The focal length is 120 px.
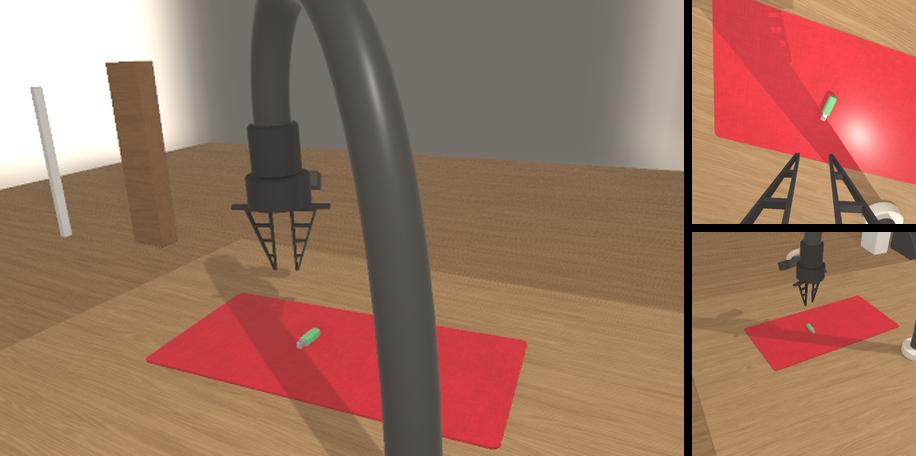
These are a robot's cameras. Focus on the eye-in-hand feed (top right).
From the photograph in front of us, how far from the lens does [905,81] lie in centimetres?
17.8

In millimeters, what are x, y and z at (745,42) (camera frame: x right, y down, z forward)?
(-81, -97, 180)

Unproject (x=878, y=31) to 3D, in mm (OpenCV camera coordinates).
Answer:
(102, -109, 160)

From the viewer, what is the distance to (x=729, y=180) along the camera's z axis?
0.976 feet

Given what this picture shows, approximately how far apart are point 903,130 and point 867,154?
0.258ft

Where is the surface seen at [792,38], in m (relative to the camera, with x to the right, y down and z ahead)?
(-0.015, -0.101, 0.172)

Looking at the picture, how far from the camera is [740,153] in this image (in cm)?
26.3

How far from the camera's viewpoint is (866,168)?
24.9 cm

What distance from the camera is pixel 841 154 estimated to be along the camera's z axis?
0.789 feet

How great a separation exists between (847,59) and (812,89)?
67 millimetres

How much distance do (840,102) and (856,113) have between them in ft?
0.113

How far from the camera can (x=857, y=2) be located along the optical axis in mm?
151

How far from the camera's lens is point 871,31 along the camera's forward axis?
0.161 m

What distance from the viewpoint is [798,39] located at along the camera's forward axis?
0.171 meters

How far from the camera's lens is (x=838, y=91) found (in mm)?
194

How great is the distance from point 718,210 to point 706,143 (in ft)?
0.718
